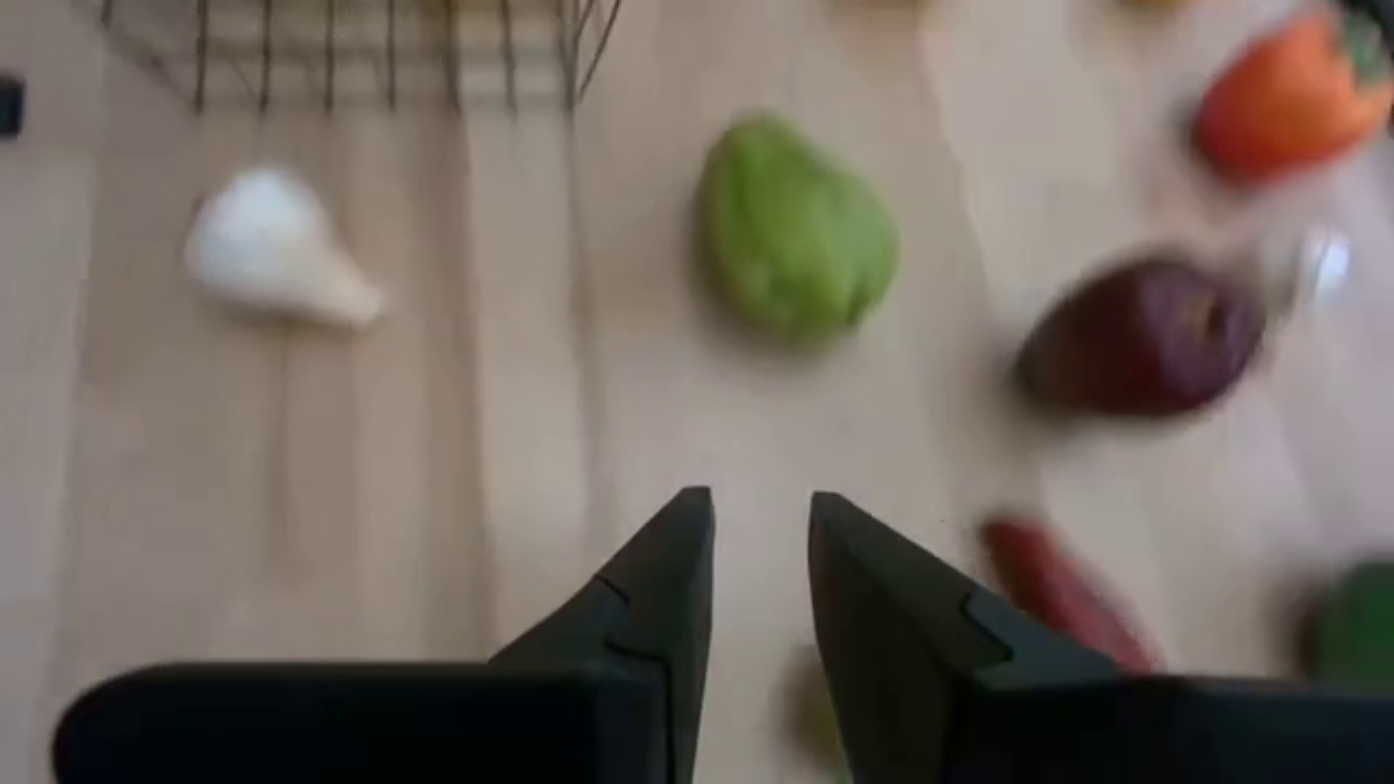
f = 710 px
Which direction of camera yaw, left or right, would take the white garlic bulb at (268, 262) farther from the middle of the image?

Right.

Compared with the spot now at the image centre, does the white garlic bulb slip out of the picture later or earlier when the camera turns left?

Later.

